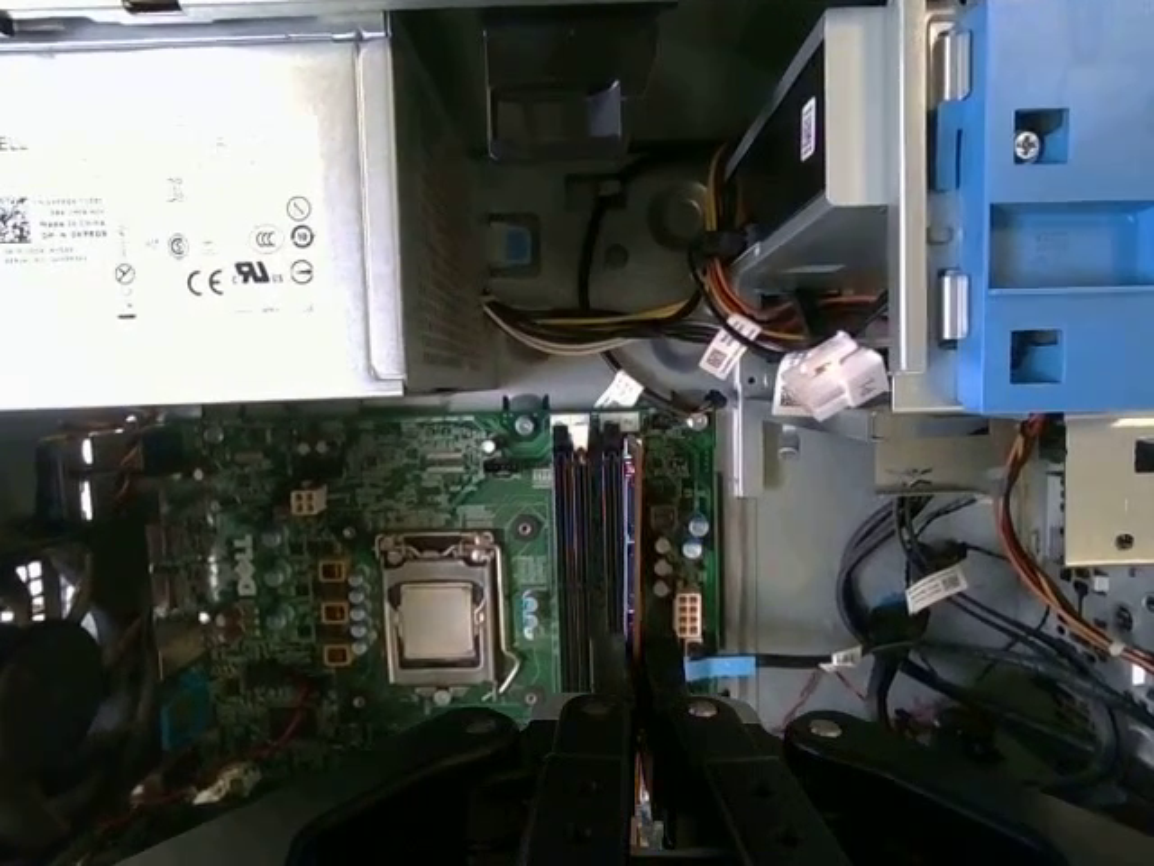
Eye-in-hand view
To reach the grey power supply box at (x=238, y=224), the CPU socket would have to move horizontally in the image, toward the left.
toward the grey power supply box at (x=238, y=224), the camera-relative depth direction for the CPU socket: closer
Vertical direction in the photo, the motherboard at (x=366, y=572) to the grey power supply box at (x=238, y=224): up.
